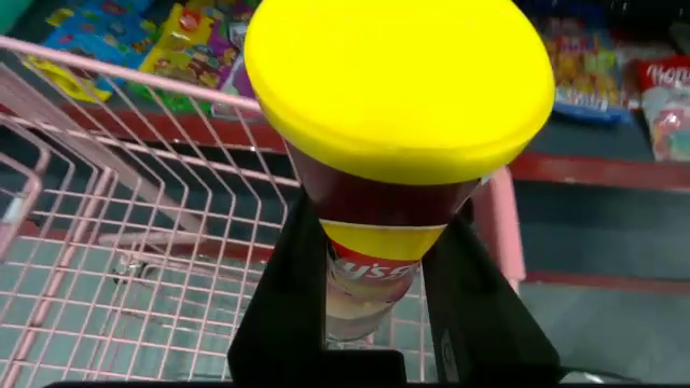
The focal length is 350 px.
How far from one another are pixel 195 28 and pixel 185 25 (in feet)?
0.047

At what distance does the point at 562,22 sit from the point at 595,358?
2.784 ft

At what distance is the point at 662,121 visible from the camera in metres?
0.499

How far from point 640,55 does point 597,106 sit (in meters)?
0.177

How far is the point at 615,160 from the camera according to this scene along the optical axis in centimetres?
48.7

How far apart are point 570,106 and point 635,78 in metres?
0.151

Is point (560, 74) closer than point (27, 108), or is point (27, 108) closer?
point (27, 108)

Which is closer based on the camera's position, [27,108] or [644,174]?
[27,108]

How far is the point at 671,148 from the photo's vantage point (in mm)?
492

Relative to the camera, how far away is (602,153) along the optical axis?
48.7 cm

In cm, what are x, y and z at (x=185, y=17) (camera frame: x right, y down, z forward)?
(-23.4, -26.7, 49.4)

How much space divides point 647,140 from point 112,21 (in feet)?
2.555

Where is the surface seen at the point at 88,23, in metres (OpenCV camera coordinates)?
(-0.354, -0.246, 0.466)

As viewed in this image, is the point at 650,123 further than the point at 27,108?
Yes

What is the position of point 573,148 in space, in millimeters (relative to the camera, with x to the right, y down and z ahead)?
(314, -77, 485)

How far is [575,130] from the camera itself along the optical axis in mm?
496

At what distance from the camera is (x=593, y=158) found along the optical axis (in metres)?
0.484

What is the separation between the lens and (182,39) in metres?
0.481

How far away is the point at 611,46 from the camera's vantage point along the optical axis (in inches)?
21.33

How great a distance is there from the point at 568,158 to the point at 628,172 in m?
0.101

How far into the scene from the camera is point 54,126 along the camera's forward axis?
10.79 inches
